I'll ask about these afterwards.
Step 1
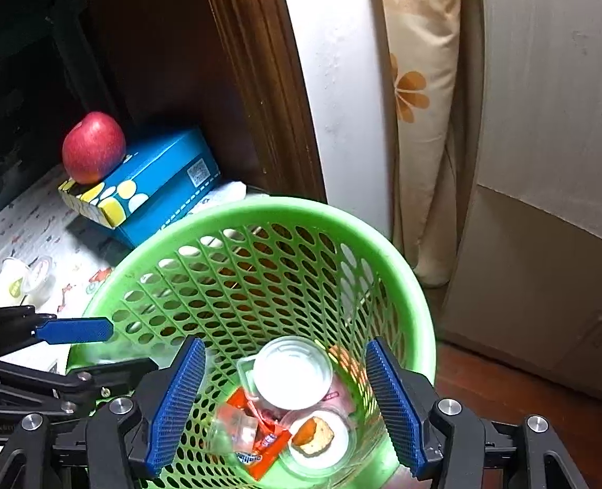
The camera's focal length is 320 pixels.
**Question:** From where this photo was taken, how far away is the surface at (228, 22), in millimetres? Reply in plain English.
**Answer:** Judging by eye, the surface at (228, 22) is 250 millimetres from the camera.

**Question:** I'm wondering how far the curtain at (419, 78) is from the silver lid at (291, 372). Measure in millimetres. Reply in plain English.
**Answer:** The silver lid at (291, 372) and the curtain at (419, 78) sit about 486 millimetres from each other.

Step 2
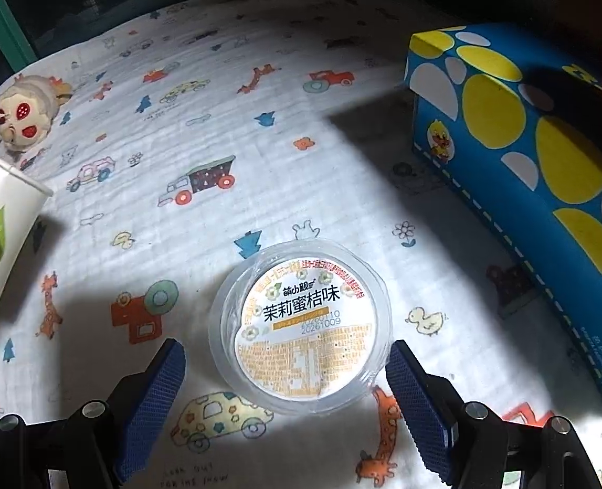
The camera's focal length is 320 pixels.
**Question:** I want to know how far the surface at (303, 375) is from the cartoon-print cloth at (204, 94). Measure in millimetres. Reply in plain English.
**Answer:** Taking depth into account, the surface at (303, 375) and the cartoon-print cloth at (204, 94) are 258 millimetres apart.

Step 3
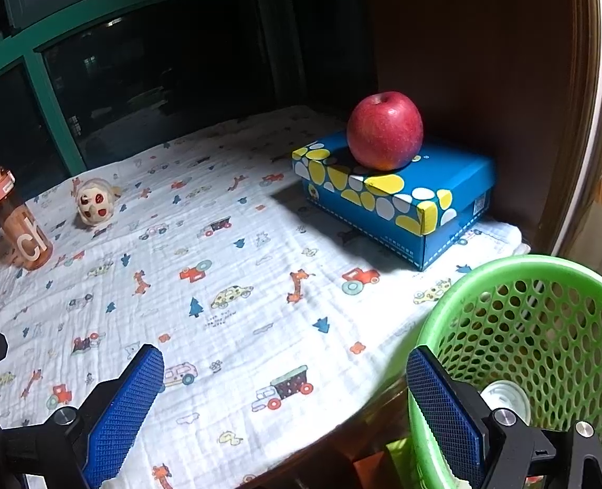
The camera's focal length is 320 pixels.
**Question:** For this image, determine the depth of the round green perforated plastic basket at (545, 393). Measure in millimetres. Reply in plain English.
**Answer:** Looking through the camera, the round green perforated plastic basket at (545, 393) is about 292 millimetres away.

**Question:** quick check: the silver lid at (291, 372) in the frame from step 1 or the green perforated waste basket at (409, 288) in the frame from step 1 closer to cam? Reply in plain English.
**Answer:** From the camera's viewpoint, the closer of the silver lid at (291, 372) in the frame from step 1 and the green perforated waste basket at (409, 288) in the frame from step 1 is the green perforated waste basket.

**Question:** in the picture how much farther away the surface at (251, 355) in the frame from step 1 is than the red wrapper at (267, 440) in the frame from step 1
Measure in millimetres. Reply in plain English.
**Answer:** The front-to-back separation from the red wrapper at (267, 440) in the frame from step 1 back to the surface at (251, 355) in the frame from step 1 is 91 millimetres.

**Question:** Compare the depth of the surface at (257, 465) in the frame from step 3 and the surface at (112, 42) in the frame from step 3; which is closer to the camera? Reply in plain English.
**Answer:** The nearer to the camera, of the surface at (257, 465) in the frame from step 3 and the surface at (112, 42) in the frame from step 3, is the surface at (257, 465) in the frame from step 3.

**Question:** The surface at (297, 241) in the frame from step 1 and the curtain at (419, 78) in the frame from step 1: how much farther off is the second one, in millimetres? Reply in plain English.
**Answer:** How much farther the curtain at (419, 78) in the frame from step 1 is than the surface at (297, 241) in the frame from step 1 from the camera: 165 millimetres.

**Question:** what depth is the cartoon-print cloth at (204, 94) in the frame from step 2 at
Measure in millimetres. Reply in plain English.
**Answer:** The image puts the cartoon-print cloth at (204, 94) in the frame from step 2 at a depth of 266 millimetres.

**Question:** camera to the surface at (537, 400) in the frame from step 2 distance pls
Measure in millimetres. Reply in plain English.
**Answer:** The camera sees the surface at (537, 400) in the frame from step 2 at a depth of 110 millimetres.

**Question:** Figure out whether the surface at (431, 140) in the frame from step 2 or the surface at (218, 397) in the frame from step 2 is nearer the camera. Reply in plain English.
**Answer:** Of the surface at (218, 397) in the frame from step 2 and the surface at (431, 140) in the frame from step 2, nearest the camera position is the surface at (218, 397) in the frame from step 2.

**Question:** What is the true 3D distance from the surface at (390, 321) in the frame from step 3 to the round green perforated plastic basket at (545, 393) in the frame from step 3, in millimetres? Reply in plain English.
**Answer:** The Euclidean distance from the surface at (390, 321) in the frame from step 3 to the round green perforated plastic basket at (545, 393) in the frame from step 3 measures 256 millimetres.

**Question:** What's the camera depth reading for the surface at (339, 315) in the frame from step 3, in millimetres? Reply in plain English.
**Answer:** In camera coordinates, the surface at (339, 315) in the frame from step 3 has a depth of 311 millimetres.

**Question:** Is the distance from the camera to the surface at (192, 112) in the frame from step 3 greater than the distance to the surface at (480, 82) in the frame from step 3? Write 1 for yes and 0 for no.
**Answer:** 1

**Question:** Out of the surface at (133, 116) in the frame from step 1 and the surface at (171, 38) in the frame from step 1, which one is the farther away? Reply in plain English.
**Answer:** Comparing how far the surface at (133, 116) in the frame from step 1 and the surface at (171, 38) in the frame from step 1 are from the camera, the farther is the surface at (133, 116) in the frame from step 1.

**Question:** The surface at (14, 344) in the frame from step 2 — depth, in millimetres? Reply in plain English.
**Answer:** The surface at (14, 344) in the frame from step 2 is at a depth of 156 millimetres.

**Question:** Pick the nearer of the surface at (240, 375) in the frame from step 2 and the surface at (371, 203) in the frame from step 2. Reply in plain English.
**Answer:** Between the surface at (240, 375) in the frame from step 2 and the surface at (371, 203) in the frame from step 2, the one closer to the camera is the surface at (240, 375) in the frame from step 2.

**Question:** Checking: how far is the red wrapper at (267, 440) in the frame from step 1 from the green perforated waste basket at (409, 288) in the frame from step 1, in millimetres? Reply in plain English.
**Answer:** The real-world distance between the red wrapper at (267, 440) in the frame from step 1 and the green perforated waste basket at (409, 288) in the frame from step 1 is approximately 254 millimetres.

